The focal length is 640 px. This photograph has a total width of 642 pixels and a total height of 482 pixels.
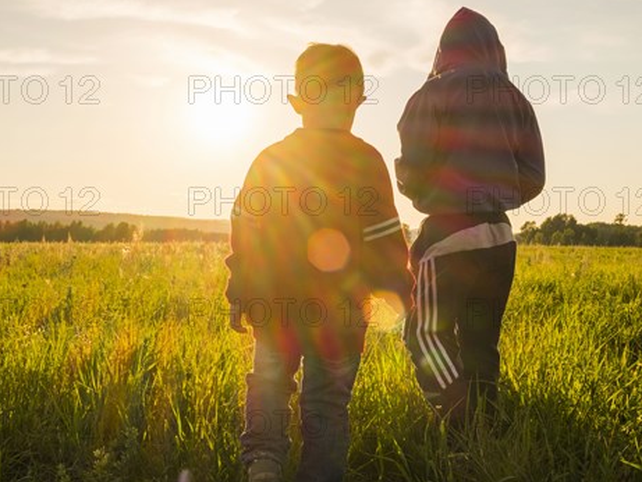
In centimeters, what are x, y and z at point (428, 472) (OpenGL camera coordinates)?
(46, -99, -271)

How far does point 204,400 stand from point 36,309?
3.13 meters

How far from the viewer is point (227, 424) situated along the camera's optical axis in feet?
10.0

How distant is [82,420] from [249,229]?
4.37 feet

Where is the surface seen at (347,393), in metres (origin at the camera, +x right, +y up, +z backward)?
(0.11, -0.65, -2.71)

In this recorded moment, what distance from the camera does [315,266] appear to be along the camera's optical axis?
9.07 feet

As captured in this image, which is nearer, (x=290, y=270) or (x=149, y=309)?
(x=290, y=270)

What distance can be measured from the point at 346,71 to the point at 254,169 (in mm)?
592

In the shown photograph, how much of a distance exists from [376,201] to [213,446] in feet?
4.30

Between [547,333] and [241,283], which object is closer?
[241,283]

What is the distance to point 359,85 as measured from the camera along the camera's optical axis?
9.34ft

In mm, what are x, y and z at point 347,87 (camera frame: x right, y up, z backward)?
(117, 678, -2805)

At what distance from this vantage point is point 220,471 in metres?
2.71

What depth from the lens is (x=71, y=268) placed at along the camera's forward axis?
372 inches

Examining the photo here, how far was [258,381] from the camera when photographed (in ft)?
9.21

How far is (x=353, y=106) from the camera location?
2.85m

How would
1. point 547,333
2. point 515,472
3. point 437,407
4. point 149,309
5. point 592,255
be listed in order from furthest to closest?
point 592,255
point 149,309
point 547,333
point 437,407
point 515,472

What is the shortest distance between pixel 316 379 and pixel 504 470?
2.81 ft

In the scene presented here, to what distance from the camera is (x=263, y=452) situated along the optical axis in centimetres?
263

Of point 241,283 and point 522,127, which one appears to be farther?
point 522,127

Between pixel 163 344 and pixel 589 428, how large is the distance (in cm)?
257

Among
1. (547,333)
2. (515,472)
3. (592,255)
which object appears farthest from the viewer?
(592,255)

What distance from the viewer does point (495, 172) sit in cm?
326
